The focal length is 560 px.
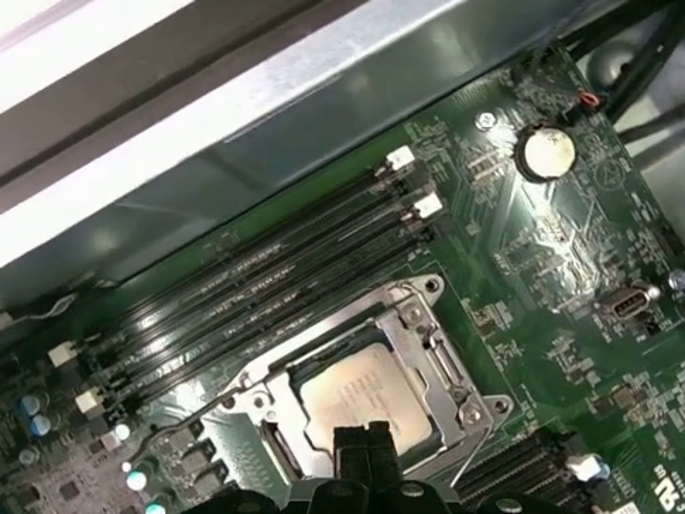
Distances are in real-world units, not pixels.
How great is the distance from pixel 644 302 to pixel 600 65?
0.340 feet

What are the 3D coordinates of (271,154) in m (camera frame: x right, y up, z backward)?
(-0.020, 0.029, -0.159)

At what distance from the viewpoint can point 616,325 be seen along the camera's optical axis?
22.8cm

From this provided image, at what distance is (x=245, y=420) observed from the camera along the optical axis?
0.227 meters

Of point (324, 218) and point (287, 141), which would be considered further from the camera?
point (324, 218)

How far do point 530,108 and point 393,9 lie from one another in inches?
6.57

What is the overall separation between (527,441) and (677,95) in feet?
0.531

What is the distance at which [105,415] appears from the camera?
21.0 centimetres

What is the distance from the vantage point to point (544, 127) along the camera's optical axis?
0.718 ft

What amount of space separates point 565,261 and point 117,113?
7.68 inches

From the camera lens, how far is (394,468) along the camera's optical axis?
0.421 ft

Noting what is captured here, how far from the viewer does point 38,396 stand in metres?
0.224

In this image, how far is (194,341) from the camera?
0.737 feet

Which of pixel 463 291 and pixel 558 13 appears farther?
pixel 463 291

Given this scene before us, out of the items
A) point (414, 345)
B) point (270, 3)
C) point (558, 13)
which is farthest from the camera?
point (414, 345)

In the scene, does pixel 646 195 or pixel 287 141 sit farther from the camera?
pixel 646 195

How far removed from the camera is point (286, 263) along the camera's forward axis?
224mm

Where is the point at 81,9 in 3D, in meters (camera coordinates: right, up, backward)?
(-0.118, 0.112, -0.244)

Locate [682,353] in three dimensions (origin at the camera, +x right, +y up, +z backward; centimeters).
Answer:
(13.7, -3.9, -22.9)

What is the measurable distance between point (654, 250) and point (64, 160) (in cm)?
22.4

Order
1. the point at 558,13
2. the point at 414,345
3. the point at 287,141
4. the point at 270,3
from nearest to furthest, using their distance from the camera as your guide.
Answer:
the point at 270,3 < the point at 287,141 < the point at 558,13 < the point at 414,345

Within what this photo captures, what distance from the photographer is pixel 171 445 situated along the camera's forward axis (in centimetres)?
22.1

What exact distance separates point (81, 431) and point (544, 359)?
18.9cm
